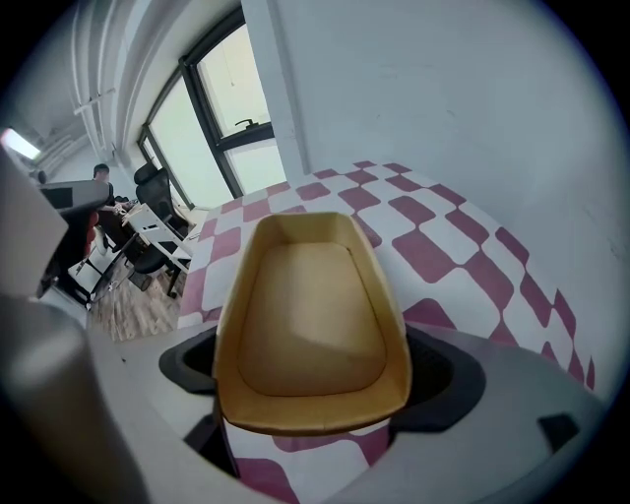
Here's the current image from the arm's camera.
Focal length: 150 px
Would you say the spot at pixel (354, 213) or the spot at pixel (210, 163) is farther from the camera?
The spot at pixel (210, 163)
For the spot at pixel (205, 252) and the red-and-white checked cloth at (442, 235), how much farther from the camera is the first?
6.6 cm
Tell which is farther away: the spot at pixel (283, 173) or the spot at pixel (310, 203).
The spot at pixel (283, 173)
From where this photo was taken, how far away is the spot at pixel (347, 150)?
49.8 cm
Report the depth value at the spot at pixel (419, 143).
36.4 cm
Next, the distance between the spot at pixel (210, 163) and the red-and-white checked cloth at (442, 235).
186.2 cm
